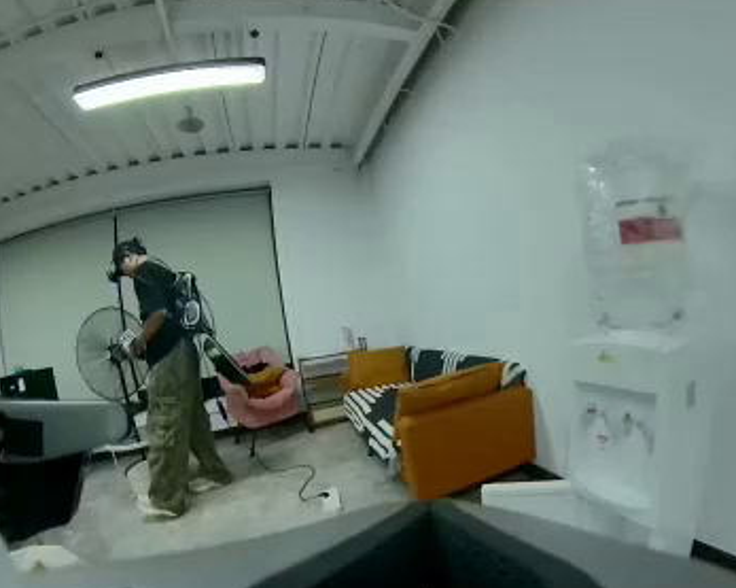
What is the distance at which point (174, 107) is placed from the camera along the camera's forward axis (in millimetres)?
2493

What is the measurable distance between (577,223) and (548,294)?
32.6 centimetres

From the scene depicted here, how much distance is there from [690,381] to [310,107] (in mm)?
3284

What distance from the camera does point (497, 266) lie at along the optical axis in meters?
1.564

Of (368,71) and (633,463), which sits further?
(368,71)

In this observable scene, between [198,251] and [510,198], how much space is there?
3.084 m

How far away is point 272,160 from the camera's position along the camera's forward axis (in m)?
3.440

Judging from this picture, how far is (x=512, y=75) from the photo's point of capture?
129.7 centimetres

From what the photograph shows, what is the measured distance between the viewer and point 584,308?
41.01 inches

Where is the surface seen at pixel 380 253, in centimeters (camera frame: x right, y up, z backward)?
(12.9, 43.1, -343.1)

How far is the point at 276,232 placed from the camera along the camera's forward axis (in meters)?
3.376

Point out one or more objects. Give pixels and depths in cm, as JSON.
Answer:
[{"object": "dispenser", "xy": [639, 417], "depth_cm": 52.0}]

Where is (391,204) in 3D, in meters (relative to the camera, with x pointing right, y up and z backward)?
(0.204, 0.837, -2.995)

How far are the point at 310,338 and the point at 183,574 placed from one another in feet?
10.813

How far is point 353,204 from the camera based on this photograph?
139.48 inches

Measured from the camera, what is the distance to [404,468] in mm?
1251

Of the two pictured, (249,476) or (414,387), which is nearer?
(414,387)

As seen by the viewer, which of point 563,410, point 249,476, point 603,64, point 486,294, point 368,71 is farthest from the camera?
point 368,71
